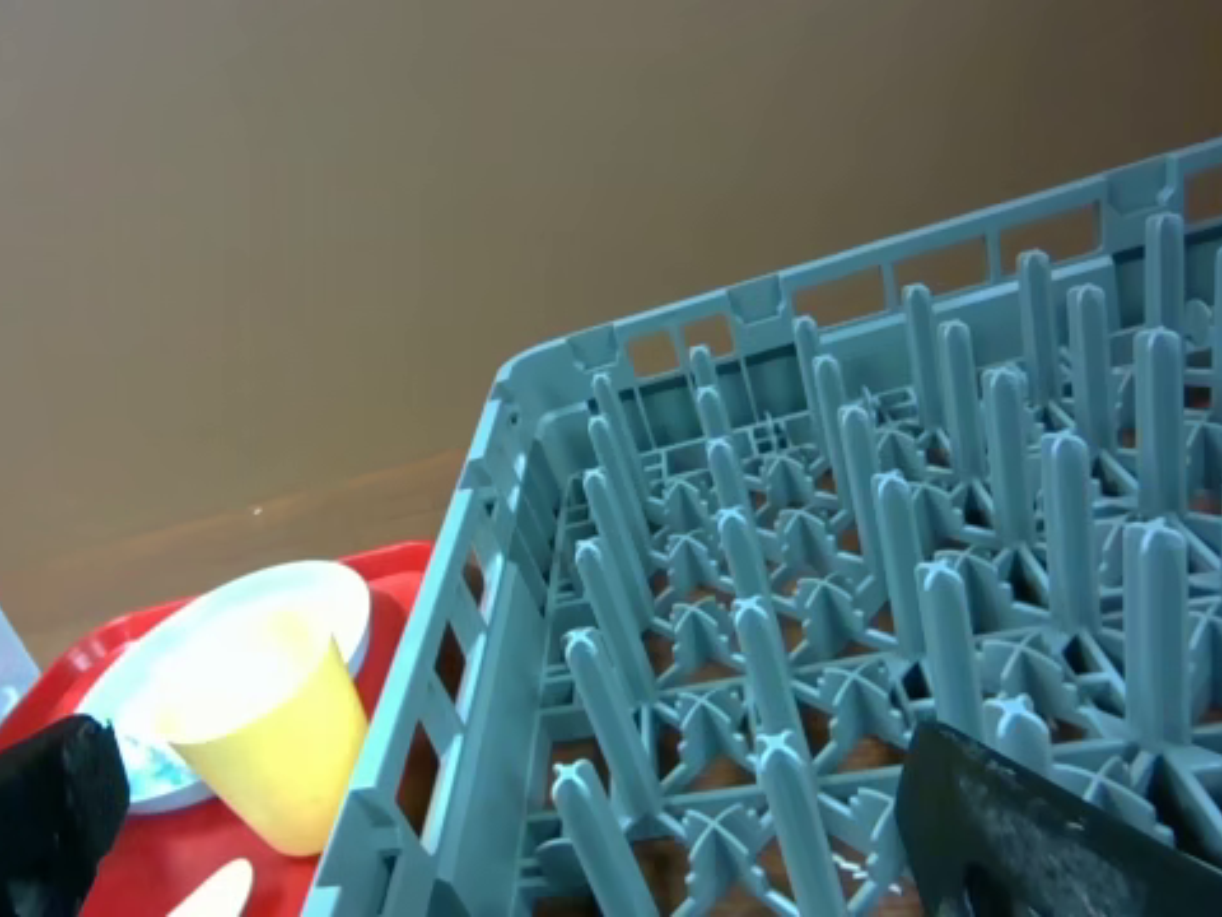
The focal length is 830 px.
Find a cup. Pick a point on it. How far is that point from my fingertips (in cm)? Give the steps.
Where the fingertips would meet: at (502, 759), depth ≈ 9.5 cm
Cup: at (294, 709), depth ≈ 30.2 cm
Forward = object depth - fingertip depth = 30.2 - 9.5 = 20.7 cm
Right of the fingertips ≈ -7.7 cm
Down from the fingertips ≈ 5.8 cm
Total distance = √(forward² + right² + down²) = √(20.7² + (-7.7)² + 5.8²) = 22.8 cm
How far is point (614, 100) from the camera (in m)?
0.540
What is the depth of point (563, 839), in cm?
27.5
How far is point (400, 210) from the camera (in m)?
0.590
